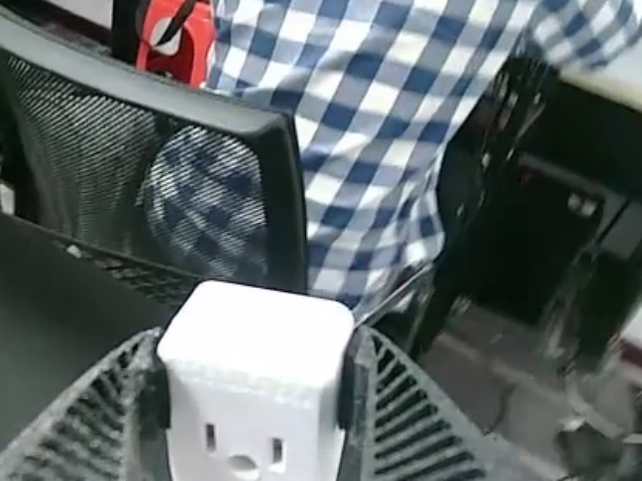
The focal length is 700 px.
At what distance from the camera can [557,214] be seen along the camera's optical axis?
1.586 m

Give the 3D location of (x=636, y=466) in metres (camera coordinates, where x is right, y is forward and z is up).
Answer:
(0.632, 1.454, -0.453)

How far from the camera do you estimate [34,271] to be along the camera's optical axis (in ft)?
1.851

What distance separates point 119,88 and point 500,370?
132.7cm

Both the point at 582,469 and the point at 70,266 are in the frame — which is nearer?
the point at 70,266

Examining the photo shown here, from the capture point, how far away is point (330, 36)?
67.3 cm

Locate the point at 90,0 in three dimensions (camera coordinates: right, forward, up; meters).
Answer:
(-0.705, 2.119, 0.734)

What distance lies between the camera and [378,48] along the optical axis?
0.672 meters

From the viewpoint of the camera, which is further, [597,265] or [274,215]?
[597,265]

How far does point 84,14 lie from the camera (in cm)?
214.7

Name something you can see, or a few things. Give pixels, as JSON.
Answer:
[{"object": "chair", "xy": [96, 161]}, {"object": "white outlet socket", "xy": [256, 433]}]

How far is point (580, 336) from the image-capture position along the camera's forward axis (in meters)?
1.738

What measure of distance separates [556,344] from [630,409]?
216 millimetres

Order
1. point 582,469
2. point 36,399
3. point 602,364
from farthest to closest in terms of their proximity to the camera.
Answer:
point 602,364 → point 582,469 → point 36,399

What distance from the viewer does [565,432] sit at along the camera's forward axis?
61.22 inches

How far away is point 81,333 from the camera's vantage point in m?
0.523

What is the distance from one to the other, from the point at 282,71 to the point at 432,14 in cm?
15.4

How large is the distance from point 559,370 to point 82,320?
141.6 centimetres
